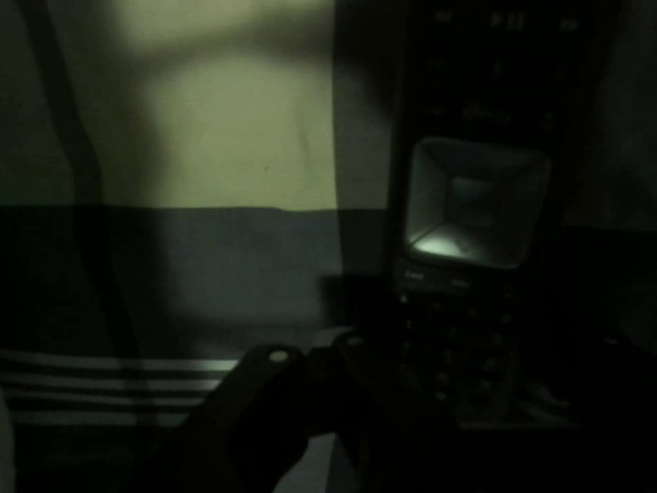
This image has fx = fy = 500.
> Camera-to-remote @ 474,205 range in mm? A rough figure will do. Return JSON.
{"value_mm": 122}
> Camera-to-surface at 617,48 range in mm? A rough figure will do. Return JSON.
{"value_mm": 120}
> Camera-to-surface at 176,296 range in mm? A rough figure will do. Return JSON.
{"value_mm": 175}
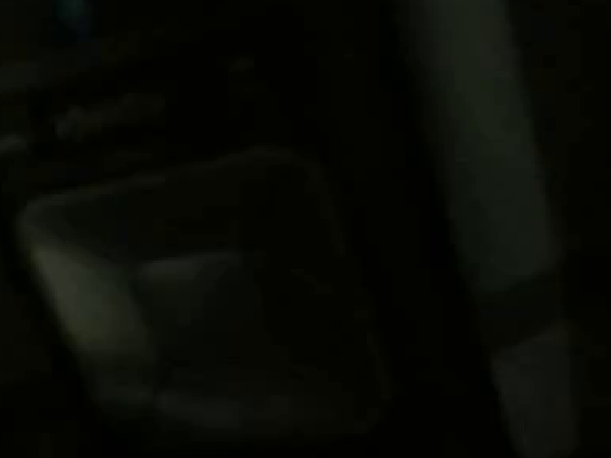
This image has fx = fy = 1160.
> Camera-to-surface at 22,93 range in mm? A rough figure will do. Return JSON.
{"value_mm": 104}
> Camera-to-surface at 96,103 range in mm? A rough figure will do. Return JSON.
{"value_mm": 104}
> Camera-to-remote @ 207,293 range in mm? A rough figure will do. Return JSON.
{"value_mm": 113}
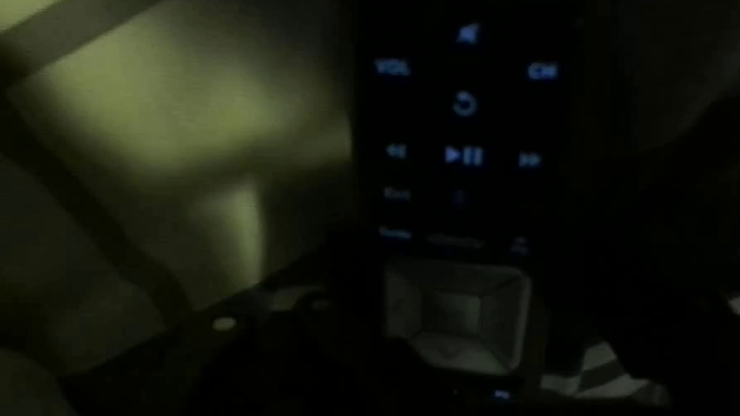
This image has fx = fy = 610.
> Camera-to-remote @ 461,128 range in mm? A rough figure will do. Return JSON.
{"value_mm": 113}
> Camera-to-surface at 464,285 range in mm? A rough figure will do. Return JSON.
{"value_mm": 131}
> Camera-to-surface at 229,74 range in mm? A rough figure will do. Return JSON.
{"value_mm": 127}
